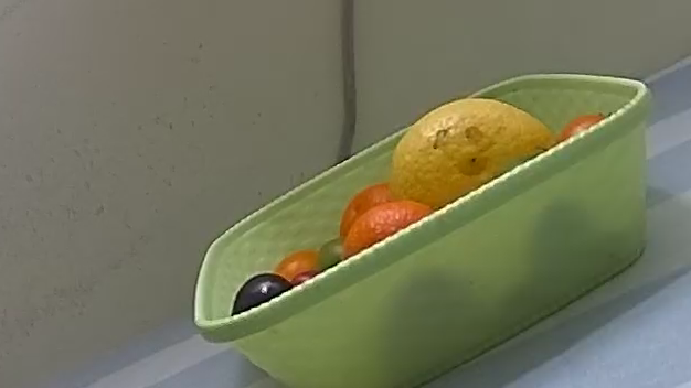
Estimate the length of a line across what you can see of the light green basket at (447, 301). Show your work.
Actual size ≈ 15.4 cm
Edge pixels: (239, 353), (649, 125)
Size in pixels = √((649 - 239)² + (353 - 125)²) = 469 px
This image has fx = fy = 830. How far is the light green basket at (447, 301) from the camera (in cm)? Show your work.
Depth = focal length × actual size / size in pixels = 830 × 15.4 / 469 = 27.3 cm
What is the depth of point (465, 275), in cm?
25.7
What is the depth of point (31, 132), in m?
0.529
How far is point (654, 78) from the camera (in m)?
0.480
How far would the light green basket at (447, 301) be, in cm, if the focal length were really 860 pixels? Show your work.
Depth = focal length × actual size / size in pixels = 860 × 15.4 / 469 = 28.2 cm
